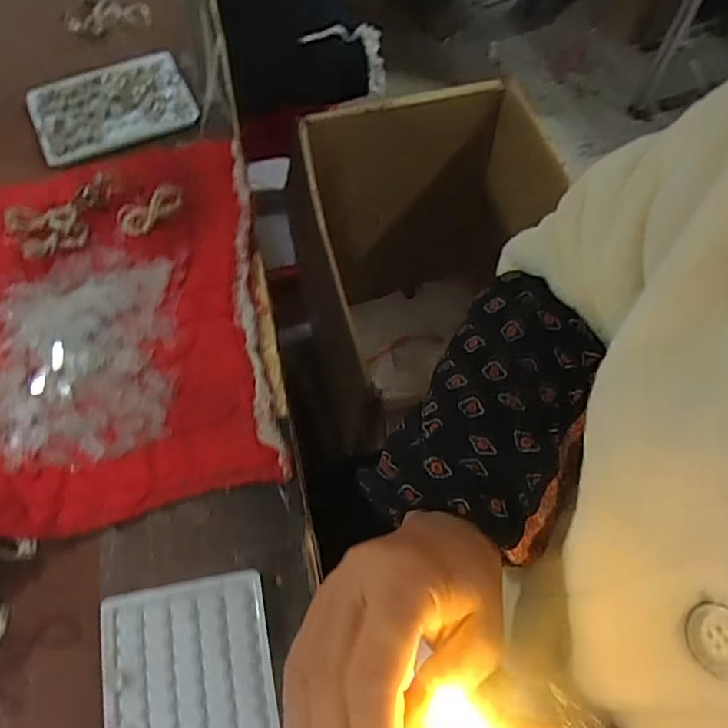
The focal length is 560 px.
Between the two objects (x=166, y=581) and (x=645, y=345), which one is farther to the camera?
(x=166, y=581)

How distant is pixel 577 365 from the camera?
313 mm

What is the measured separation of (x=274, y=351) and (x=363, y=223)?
0.687 meters

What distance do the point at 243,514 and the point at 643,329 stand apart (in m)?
0.243

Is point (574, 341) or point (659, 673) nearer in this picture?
point (659, 673)

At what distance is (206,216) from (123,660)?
1.066ft

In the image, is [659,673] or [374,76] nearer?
[659,673]

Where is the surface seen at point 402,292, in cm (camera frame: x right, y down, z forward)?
(7.7, -12.7, 118.8)

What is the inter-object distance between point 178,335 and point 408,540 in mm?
251

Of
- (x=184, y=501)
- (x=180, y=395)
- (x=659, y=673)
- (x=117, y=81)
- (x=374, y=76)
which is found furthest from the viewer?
(x=374, y=76)

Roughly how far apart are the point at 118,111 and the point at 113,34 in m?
0.113

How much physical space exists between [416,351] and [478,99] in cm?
40.6

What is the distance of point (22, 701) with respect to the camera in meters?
0.283

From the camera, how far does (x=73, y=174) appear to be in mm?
494

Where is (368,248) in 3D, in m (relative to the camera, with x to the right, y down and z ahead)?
(0.008, -0.197, 1.098)

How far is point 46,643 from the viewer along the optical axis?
0.301 m

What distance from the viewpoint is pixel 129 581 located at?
316 mm

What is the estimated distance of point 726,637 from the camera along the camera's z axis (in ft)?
0.581

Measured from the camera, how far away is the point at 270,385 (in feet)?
1.286

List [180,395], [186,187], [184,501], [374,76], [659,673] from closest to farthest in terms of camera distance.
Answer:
[659,673] < [184,501] < [180,395] < [186,187] < [374,76]

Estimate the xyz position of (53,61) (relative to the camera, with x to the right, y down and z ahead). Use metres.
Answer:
(-0.292, -0.273, 0.587)

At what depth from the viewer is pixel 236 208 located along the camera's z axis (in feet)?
1.559

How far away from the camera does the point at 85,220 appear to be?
463 millimetres
